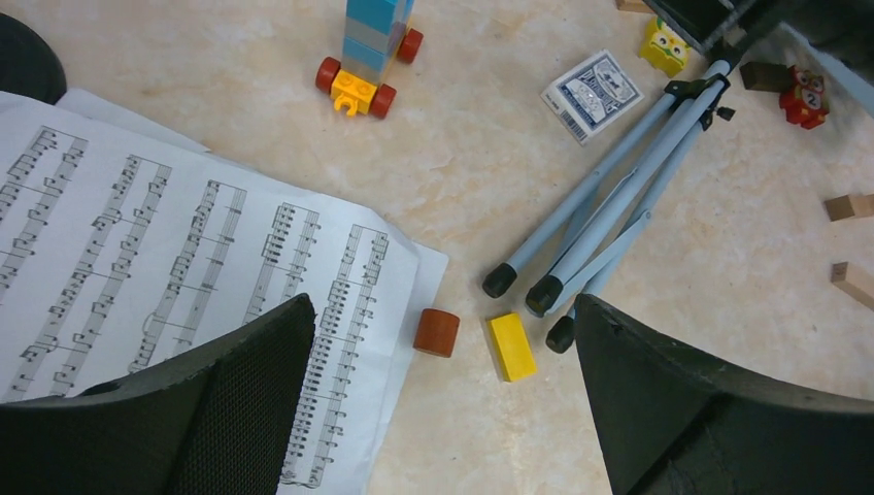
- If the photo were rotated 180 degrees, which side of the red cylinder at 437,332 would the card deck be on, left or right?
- left
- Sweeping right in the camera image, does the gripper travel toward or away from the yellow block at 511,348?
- toward
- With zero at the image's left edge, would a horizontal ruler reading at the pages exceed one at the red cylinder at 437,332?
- no
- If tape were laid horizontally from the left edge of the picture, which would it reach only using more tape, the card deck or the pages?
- the card deck
